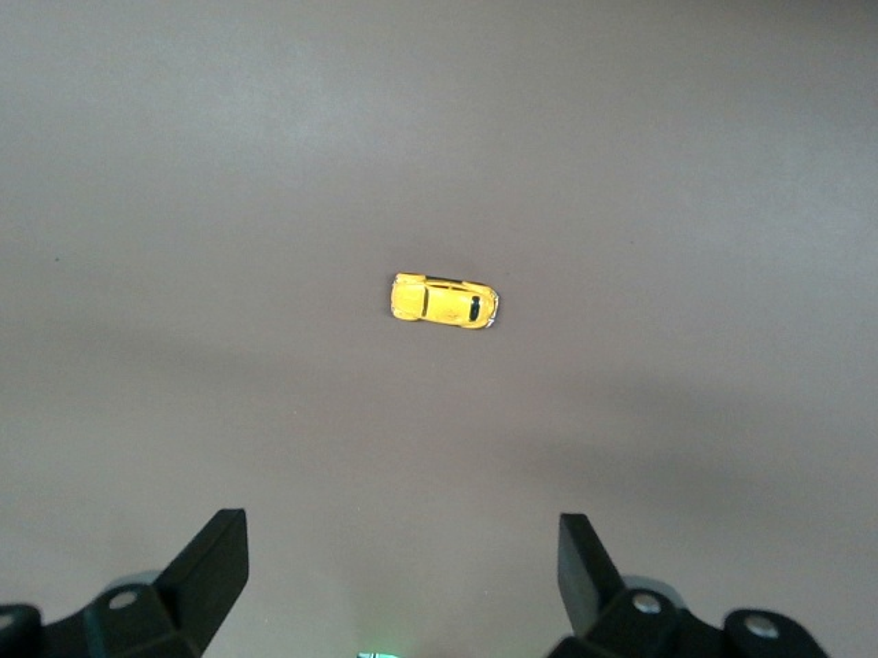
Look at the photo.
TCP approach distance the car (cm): 37
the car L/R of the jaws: right
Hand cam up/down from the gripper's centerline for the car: up
